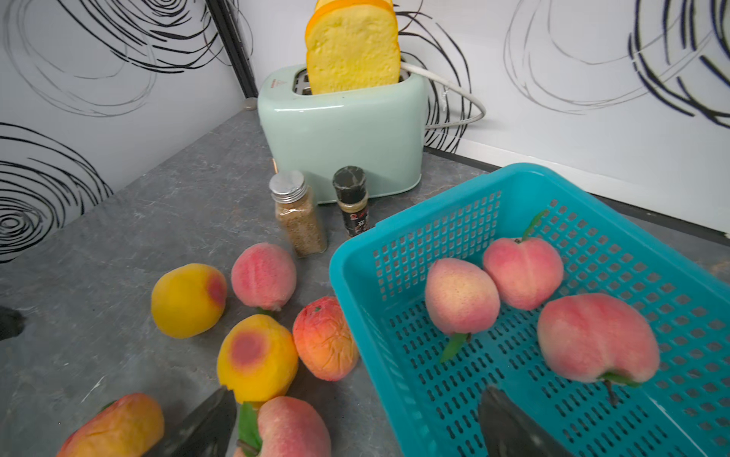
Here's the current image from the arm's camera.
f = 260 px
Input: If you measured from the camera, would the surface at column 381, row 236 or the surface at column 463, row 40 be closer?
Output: The surface at column 381, row 236
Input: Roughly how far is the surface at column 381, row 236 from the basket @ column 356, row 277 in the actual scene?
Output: 46 mm
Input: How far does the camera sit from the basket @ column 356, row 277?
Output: 255 mm
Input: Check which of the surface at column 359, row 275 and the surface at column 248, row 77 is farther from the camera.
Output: The surface at column 248, row 77
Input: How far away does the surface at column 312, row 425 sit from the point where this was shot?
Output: 207 mm
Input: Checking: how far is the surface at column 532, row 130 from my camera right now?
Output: 420 mm
